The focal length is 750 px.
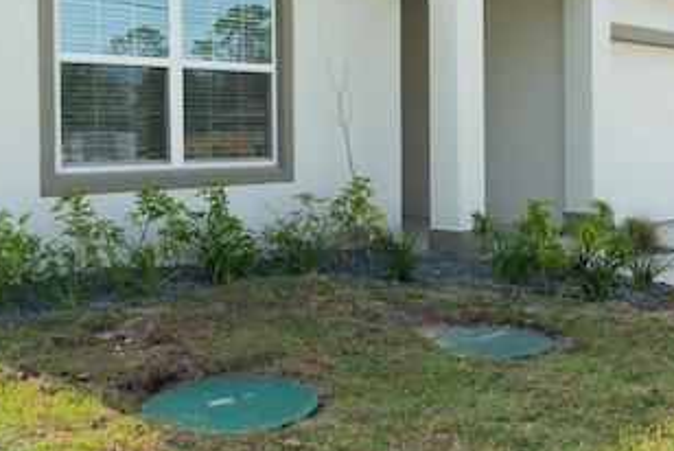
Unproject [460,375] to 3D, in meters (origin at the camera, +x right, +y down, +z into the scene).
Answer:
(0.72, 0.86, 4.49)

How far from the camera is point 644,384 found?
4284 mm

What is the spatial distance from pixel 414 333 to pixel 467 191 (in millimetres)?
2709

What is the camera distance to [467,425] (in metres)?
3.74

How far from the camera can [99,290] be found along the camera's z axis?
6289 mm

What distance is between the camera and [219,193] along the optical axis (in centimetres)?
678

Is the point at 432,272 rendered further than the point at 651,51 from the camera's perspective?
No

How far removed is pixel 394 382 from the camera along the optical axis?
440 cm

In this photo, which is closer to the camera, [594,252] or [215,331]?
[215,331]

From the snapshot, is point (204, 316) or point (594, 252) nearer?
point (204, 316)

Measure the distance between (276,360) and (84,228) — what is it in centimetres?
229

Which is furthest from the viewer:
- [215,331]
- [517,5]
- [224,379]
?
[517,5]

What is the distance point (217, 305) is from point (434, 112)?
10.7 ft

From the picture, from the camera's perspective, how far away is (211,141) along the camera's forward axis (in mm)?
7148

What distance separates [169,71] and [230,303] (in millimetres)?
2251

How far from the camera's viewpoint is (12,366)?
14.9 ft

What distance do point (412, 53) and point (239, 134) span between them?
4440mm

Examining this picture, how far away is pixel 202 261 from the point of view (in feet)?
22.3

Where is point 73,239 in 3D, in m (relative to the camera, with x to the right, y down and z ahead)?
(-2.19, 0.10, 6.33)

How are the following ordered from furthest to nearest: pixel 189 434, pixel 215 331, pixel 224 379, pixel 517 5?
1. pixel 517 5
2. pixel 215 331
3. pixel 224 379
4. pixel 189 434

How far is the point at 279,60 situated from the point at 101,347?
3572 mm

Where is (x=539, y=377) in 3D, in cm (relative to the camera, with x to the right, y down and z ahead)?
(117, 87, 444)

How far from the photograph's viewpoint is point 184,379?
4448 millimetres
